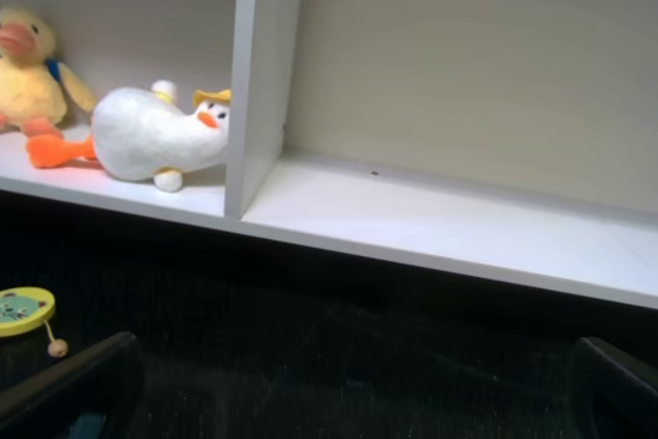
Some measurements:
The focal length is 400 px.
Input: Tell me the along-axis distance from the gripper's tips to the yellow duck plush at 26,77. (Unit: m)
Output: It's 0.319 m.
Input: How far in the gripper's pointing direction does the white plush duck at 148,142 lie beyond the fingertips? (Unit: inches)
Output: Close to 9.0 in.
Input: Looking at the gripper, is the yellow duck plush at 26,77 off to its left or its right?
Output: Left, as far as I can tell.
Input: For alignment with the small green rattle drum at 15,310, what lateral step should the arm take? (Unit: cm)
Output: I'd say 23.7 cm to the left.
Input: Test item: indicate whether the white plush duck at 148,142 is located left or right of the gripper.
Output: left
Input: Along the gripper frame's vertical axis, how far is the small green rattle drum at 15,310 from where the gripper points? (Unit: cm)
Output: You'd move 12.2 cm down.
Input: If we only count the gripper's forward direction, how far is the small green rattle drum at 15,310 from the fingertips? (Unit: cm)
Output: I'd say 14.9 cm.
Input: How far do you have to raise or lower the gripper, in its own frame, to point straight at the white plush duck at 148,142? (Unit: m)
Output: It's 0.020 m down in the gripper's frame.
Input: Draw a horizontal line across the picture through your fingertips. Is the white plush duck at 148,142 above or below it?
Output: In the picture, the white plush duck at 148,142 is above the fingertips.
